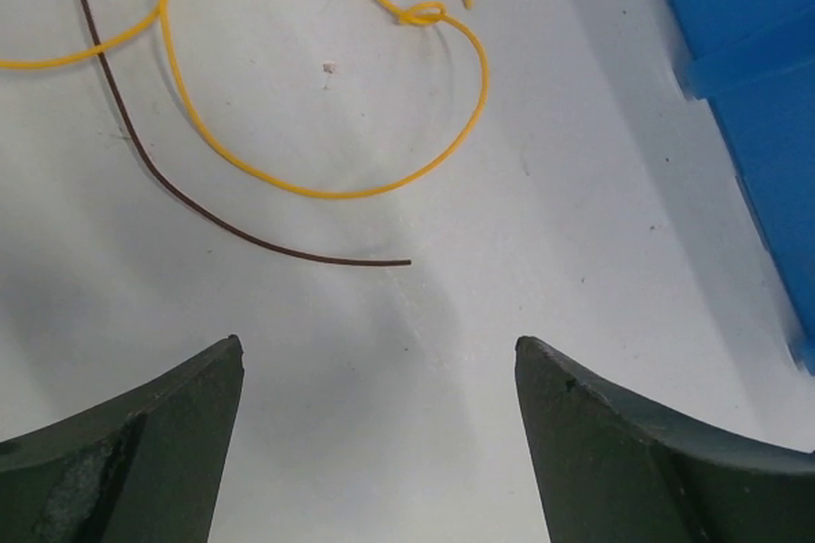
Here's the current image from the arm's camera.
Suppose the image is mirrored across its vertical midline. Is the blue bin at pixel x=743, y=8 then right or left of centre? left
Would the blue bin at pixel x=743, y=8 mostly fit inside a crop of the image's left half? no
